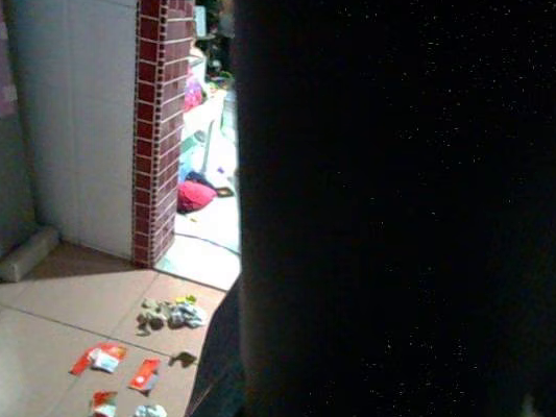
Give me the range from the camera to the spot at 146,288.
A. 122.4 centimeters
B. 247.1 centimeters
A
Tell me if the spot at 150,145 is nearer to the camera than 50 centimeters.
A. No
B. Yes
A
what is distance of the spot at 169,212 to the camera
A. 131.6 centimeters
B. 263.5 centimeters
A
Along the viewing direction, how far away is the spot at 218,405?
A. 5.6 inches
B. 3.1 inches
B
